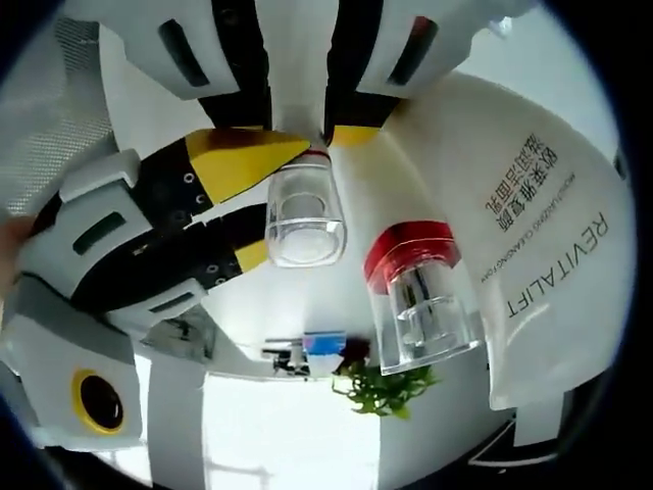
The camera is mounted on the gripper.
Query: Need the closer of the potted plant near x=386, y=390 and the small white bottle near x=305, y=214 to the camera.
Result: The small white bottle.
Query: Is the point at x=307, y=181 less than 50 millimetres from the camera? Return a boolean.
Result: False
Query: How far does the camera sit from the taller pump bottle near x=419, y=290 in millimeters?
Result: 65 millimetres.
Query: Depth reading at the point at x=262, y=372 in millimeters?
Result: 1721 millimetres.
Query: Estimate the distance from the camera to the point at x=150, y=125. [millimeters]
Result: 134 millimetres.
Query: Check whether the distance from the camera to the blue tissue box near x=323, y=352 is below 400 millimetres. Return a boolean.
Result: False
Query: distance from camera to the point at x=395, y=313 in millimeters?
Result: 71 millimetres.
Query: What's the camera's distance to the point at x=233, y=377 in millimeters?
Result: 1680 millimetres.
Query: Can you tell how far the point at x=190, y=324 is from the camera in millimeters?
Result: 1667 millimetres.
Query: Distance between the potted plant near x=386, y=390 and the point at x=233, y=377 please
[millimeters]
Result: 1658 millimetres.
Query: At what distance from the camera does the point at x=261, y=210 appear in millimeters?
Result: 108 millimetres.
